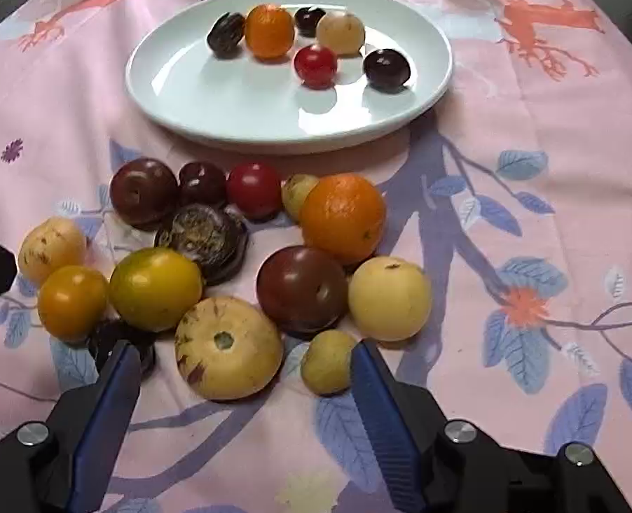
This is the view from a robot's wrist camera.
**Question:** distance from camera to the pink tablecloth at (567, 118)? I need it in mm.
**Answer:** About 287 millimetres.

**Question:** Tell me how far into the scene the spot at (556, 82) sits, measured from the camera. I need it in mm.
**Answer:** About 317 millimetres.

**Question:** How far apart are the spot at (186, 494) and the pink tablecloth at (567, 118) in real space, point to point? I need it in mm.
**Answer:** About 351 millimetres.

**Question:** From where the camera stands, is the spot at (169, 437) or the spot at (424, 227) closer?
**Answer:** The spot at (169, 437).

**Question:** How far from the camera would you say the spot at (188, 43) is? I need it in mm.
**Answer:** About 344 millimetres.

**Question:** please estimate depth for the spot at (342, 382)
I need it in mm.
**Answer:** About 178 millimetres.

